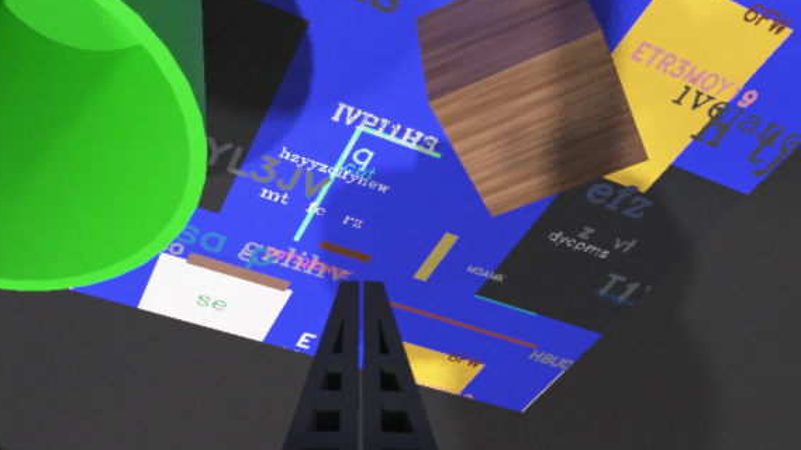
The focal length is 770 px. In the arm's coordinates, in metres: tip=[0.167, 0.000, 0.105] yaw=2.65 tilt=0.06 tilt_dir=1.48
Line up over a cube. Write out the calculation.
Cube: pixel (527, 87)
Going straight down, the gripper lands at: (355, 40)
Offset right in the picture ≈ 0.038 m
Offset up in the picture ≈ 0.011 m (measured in the arm's xy plane; from this camera angle, the point appears below the landing spot)
Picture right, in the arm's axes = (cos(yaw), sin(yaw)) = (cos(2.65), sin(2.65)) = (-0.882, 0.472)
Picture up, in the arm's axes = (-sin(yaw), cos(yaw)) = (-0.472, -0.882)
Move = offset right * picture right + offset up * picture up = 0.038 * (-0.882, 0.472) + 0.011 * (-0.472, -0.882) = (-0.039, 0.008) m
New position = tip + move = (0.167, 0.000) + (-0.039, 0.008) = (0.128, 0.008) m
Length of the move = sqrt((-0.039)^2 + 0.008^2) = 0.040 m
Already lined up (within 0.02 m)? 0.040 >= 0.02, so no
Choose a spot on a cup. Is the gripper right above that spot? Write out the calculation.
Cup: pixel (45, 71)
Going straight down, the gripper lands at: (355, 40)
Offset right in the picture ≈ -0.080 m
Offset up in the picture ≈ 0.000 m
Picture right, in the arm's axes = (cos(yaw), sin(yaw)) = (cos(2.65), sin(2.65)) = (-0.882, 0.472)
Picture up, in the arm's axes = (-sin(yaw), cos(yaw)) = (-0.472, -0.882)
Move = offset right * picture right + offset up * picture up = -0.080 * (-0.882, 0.472) + 0.000 * (-0.472, -0.882) = (0.071, -0.038) m
New position = tip + move = (0.167, 0.000) + (0.071, -0.038) = (0.238, -0.038) m
Length of the move = sqrt(0.071^2 + (-0.038)^2) = 0.081 m
Lined up (within 0.02 m)? 0.081 >= 0.02, so no
